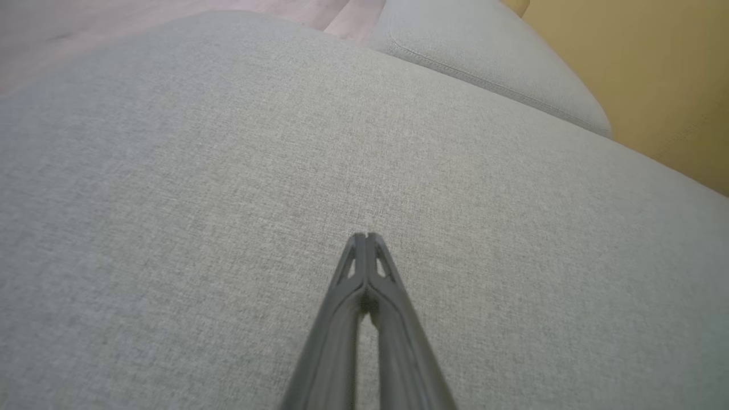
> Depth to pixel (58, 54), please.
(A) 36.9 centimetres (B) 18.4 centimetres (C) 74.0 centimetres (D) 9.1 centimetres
C
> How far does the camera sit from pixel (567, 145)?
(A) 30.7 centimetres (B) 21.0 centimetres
A
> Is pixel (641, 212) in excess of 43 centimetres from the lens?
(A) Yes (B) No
B
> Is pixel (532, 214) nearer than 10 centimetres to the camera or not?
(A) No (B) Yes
A
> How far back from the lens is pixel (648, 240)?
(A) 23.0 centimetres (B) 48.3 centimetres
A
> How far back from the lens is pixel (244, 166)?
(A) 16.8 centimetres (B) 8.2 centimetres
A
